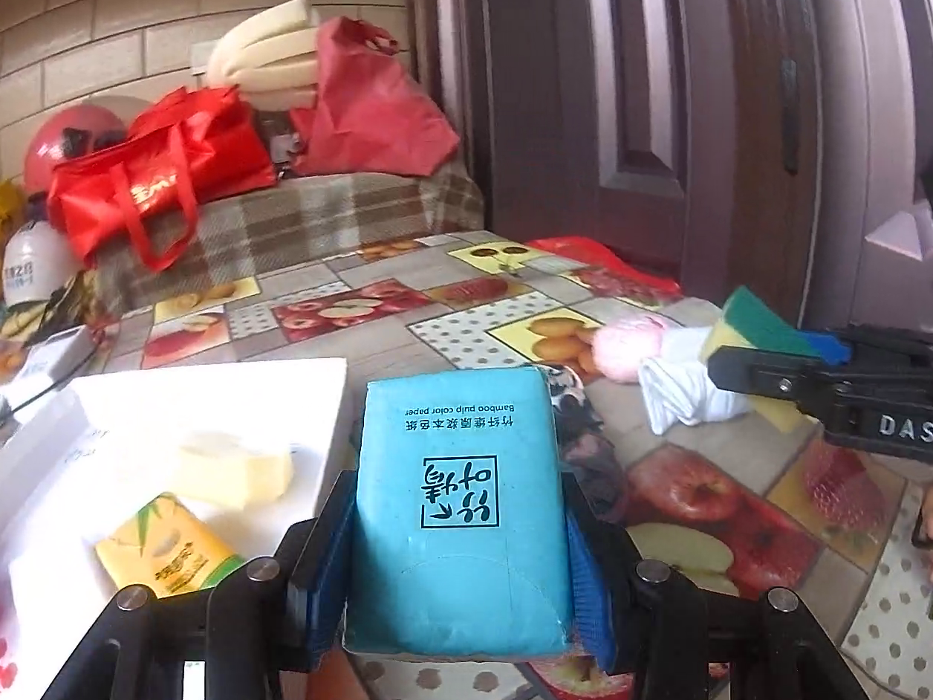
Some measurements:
Am I right that the tissue pack at (460,513) is wider than 2.4cm? Yes or no? Answer: yes
Tell me the distance from the viewpoint to the tissue pack at (460,513). Reply in plain English. Answer: I'd estimate 9.7cm.
Looking at this photo, is the tabletop at (720,558) or the white box at (200,401) farther from where the picture was taken? Reply in plain English. Answer: That would be the white box.
